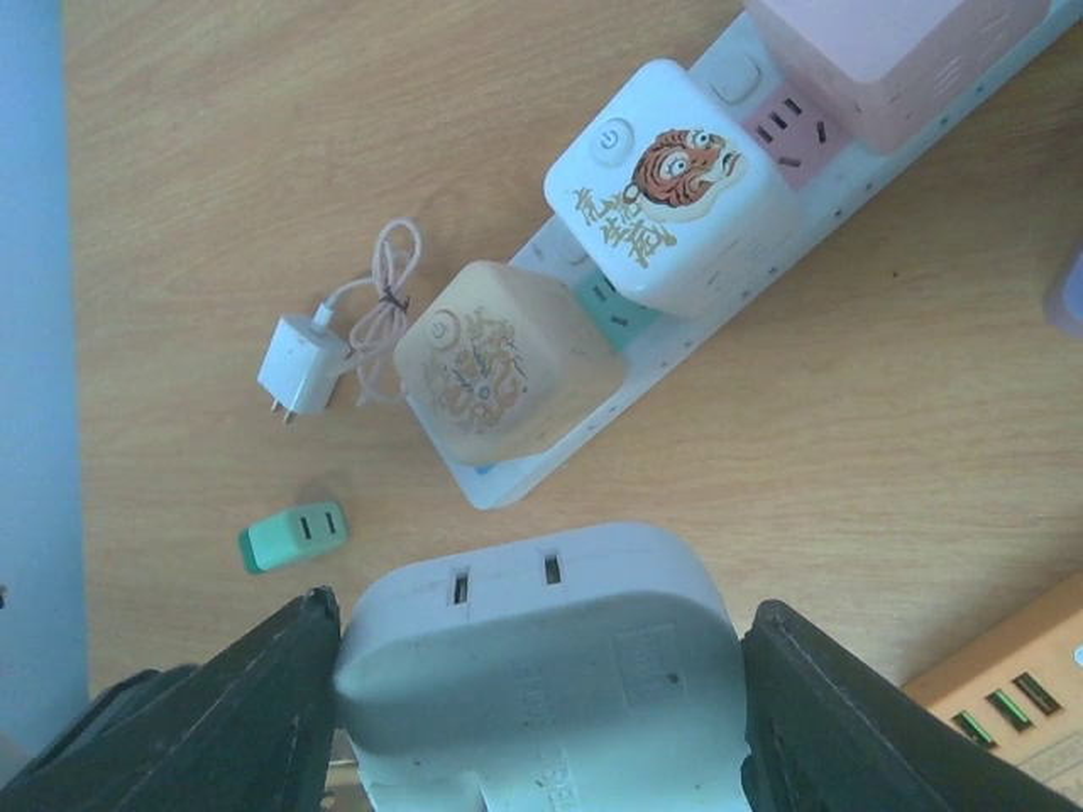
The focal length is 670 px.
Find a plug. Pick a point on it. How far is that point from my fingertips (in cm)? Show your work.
Where the fingertips would meet: pixel (540, 637), depth ≈ 9.5 cm
Plug: pixel (298, 376), depth ≈ 36.5 cm
Ahead = object depth - fingertip depth = 36.5 - 9.5 = 27.0 cm
Right of the fingertips ≈ -13.1 cm
Down from the fingertips ≈ -4.7 cm
Total distance = sqrt(ahead^2 + right^2 + down^2) = sqrt(27.0^2 + (-13.1)^2 + (-4.7)^2) = 30.4 cm
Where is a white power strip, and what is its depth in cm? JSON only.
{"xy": [858, 173], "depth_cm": 22.0}
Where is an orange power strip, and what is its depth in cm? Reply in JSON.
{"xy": [1009, 692], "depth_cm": 19.9}
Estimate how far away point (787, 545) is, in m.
0.26
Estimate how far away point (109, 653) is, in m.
0.52
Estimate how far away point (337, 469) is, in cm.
38.8
